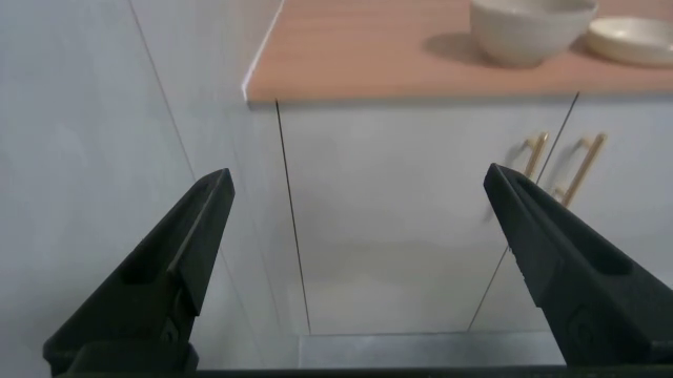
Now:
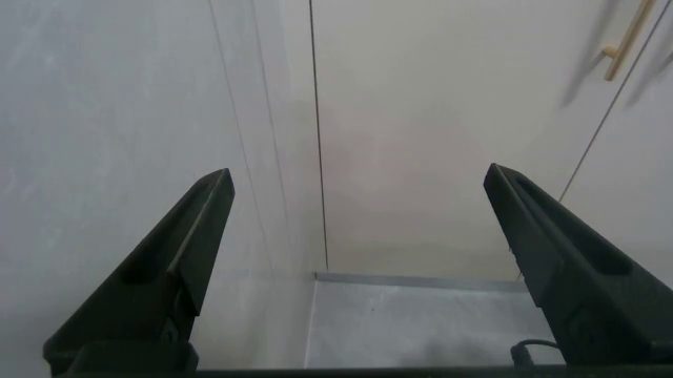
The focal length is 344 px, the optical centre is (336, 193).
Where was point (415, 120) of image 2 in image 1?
[370, 237]
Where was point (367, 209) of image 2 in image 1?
[339, 290]
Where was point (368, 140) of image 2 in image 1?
[335, 250]
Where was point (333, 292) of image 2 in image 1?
[318, 342]
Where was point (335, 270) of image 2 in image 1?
[318, 329]
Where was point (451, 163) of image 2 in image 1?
[402, 260]
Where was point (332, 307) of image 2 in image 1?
[318, 356]
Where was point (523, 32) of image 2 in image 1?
[443, 186]
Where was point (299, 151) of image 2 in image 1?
[280, 263]
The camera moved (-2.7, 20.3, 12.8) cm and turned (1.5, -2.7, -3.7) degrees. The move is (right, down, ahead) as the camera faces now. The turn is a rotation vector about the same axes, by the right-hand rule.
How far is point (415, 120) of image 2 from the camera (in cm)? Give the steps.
In image 1: (370, 237)
Lens distortion: small
Corrected for the turn = (370, 237) rotated by (-1.5, 2.7, 3.7) degrees = (383, 249)
Disparity in y = 249 − 120 = 129 px
Pixels from centre = 249 − 193 = 56 px
Depth = (focal length × move down − pixels from centre × move ahead) ÷ disparity = (344 × 20.3 − 56 × 12.8) ÷ 129 = (6983.2 − 716.8) ÷ 129 = 6266.4 ÷ 129 = 48.6 cm
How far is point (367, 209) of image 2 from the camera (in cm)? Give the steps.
In image 1: (339, 290)
Lens distortion: small
Corrected for the turn = (339, 290) rotated by (-1.5, 2.7, 3.7) degrees = (349, 300)
Disparity in y = 300 − 209 = 91 px
Pixels from centre = 300 − 193 = 107 px
Depth = (focal length × move down − pixels from centre × move ahead) ÷ disparity = (344 × 20.3 − 107 × 12.8) ÷ 91 = (6983.2 − 1369.6) ÷ 91 = 5613.6 ÷ 91 = 61.7 cm
